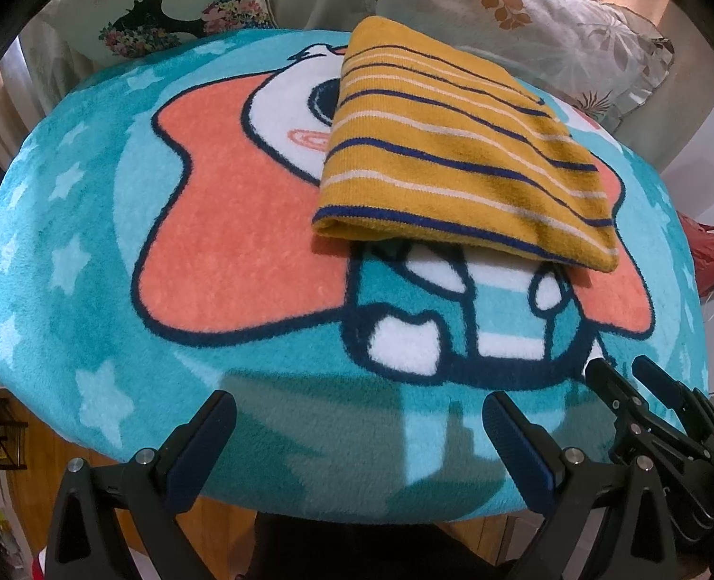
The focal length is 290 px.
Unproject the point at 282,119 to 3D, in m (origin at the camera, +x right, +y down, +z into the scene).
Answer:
(-0.059, -0.136, 0.199)

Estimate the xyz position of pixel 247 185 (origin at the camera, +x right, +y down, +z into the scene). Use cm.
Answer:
(-7.1, -6.9, 17.3)

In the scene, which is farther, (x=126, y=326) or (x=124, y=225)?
(x=124, y=225)

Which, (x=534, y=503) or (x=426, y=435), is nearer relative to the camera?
(x=534, y=503)

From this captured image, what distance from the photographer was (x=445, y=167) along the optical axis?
146 mm

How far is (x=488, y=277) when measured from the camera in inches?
6.62

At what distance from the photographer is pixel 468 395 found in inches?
5.54

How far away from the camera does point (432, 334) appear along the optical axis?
0.151m

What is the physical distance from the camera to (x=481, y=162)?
146 millimetres

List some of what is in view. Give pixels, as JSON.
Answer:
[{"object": "teal cartoon rug", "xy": [102, 282]}]

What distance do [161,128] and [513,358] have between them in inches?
13.02

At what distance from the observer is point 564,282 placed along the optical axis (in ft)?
0.579

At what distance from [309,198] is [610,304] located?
0.822 feet

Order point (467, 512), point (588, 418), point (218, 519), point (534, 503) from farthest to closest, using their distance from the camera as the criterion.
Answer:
point (218, 519) → point (588, 418) → point (467, 512) → point (534, 503)

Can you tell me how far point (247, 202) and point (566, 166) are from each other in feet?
0.732

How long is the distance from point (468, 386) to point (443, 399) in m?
0.016

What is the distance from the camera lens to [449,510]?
118 mm

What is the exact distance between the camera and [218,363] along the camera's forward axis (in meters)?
0.132
